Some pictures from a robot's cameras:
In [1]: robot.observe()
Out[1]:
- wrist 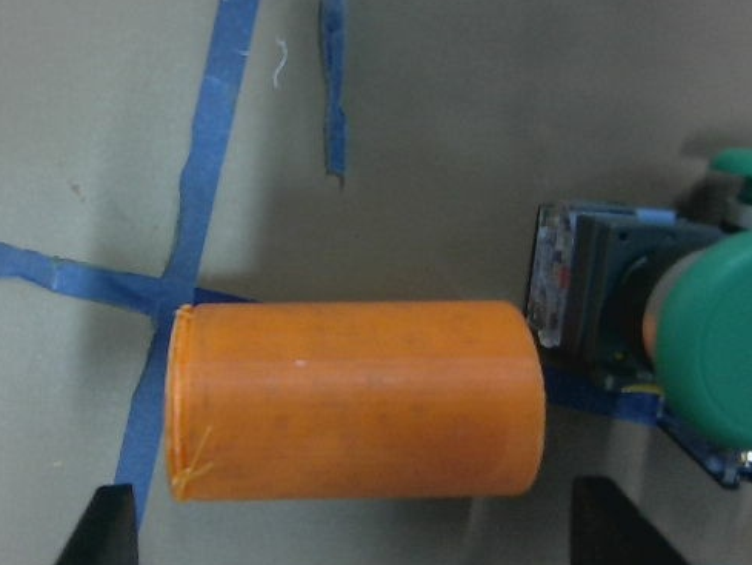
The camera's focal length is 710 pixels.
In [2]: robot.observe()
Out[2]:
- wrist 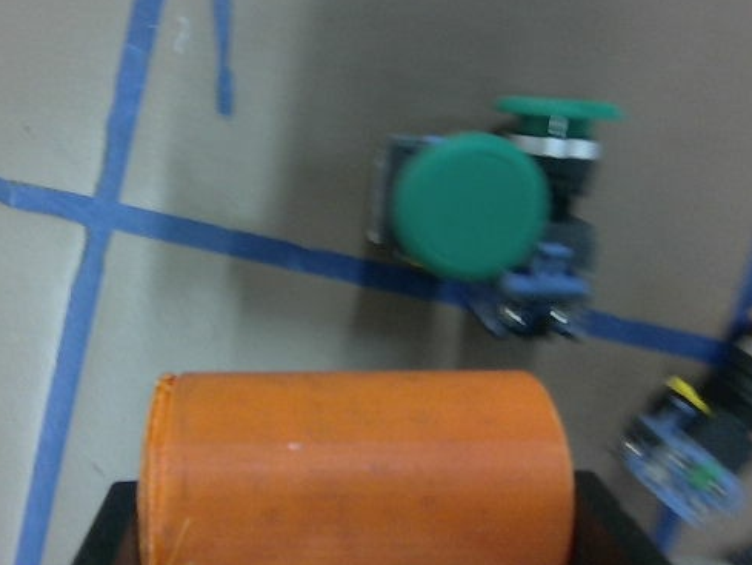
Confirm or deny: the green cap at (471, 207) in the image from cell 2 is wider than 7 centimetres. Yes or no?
No.
